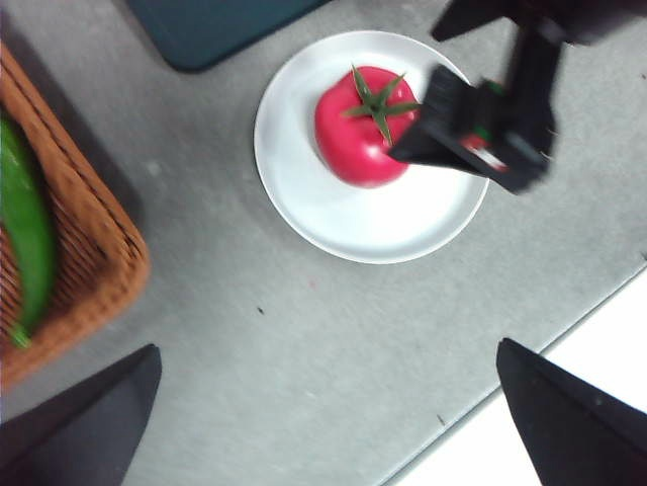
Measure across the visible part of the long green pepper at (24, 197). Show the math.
Physical size ≈ 13.3 cm
Opposite edges: (18, 127), (36, 325)
Size in the image = √((36 − 18)² + (325 − 127)²) = 199 px
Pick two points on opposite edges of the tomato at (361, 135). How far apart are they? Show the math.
Physical size ≈ 8.5 cm
Opposite edges: (353, 184), (374, 66)
Size in the image = √((374 − 353)² + (184 − 66)²) = 120 px
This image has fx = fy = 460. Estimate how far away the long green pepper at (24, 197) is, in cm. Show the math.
Depth = focal length × physical size ÷ size in the image = 460 × 13.3 ÷ 199 = 30.7 cm
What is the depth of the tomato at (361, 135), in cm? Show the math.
Depth = focal length × physical size ÷ size in the image = 460 × 8.5 ÷ 120 = 32.6 cm
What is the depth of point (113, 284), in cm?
27.8
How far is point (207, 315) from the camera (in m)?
0.34
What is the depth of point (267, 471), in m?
0.33
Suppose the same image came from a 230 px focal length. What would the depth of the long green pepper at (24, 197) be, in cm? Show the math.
Depth = focal length × physical size ÷ size in the image = 230 × 13.3 ÷ 199 = 15.4 cm
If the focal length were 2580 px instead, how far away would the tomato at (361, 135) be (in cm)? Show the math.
Depth = focal length × physical size ÷ size in the image = 2580 × 8.5 ÷ 120 = 182.8 cm
